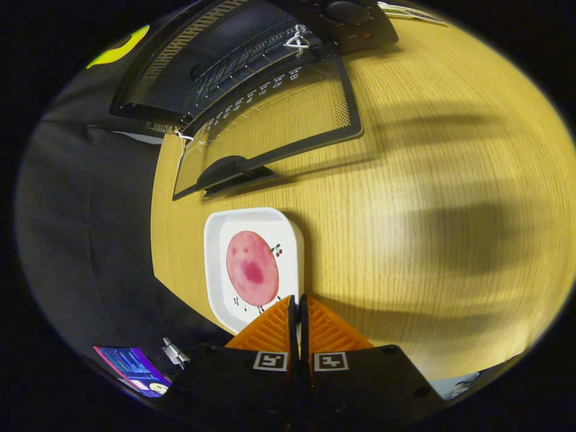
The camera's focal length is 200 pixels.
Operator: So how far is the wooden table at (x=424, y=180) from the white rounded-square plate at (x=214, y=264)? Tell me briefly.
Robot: 22.8 cm
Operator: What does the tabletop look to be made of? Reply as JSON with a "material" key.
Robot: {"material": "wood"}
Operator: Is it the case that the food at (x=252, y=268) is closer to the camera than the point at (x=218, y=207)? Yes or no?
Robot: yes
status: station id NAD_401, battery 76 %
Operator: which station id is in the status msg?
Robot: NAD_401
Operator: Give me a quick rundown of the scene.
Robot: A gripper with orange fingers is over a light wood-look table, next to a white dish with a round pink item in it. Behind that is a black oven with its glass door open. There's dark fabric on the left and a lit screen at the lower left.
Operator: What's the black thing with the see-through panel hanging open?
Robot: It's an oven door.
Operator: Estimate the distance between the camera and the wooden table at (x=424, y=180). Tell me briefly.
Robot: I'd say 10.3 cm.
